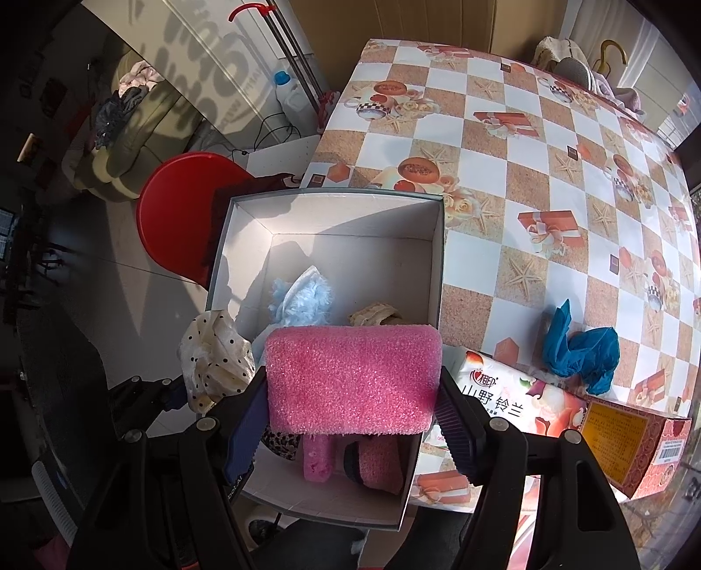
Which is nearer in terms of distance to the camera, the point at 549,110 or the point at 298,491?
the point at 298,491

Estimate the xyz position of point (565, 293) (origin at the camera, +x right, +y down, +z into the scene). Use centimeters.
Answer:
(25.6, -0.7, 25.2)

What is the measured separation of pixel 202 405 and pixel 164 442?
99 millimetres

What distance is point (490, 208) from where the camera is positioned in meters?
0.28

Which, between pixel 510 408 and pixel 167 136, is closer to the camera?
pixel 510 408

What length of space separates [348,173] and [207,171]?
0.42 m

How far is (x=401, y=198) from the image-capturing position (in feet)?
0.71

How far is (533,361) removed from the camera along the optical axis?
0.25 metres

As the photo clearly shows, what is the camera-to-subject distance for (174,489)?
0.165 feet

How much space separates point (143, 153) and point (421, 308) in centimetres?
119.9

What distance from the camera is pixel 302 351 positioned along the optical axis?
0.323ft

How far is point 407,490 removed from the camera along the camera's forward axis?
17.0cm

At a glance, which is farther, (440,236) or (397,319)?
(397,319)

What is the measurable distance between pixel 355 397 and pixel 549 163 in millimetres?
398

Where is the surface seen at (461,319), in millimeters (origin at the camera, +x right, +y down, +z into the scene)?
(118, 22, 277)

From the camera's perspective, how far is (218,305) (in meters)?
0.24

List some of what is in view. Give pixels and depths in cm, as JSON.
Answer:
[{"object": "pink rectangular foam block", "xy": [351, 382], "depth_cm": 9.8}]

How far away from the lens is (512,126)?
0.946 feet
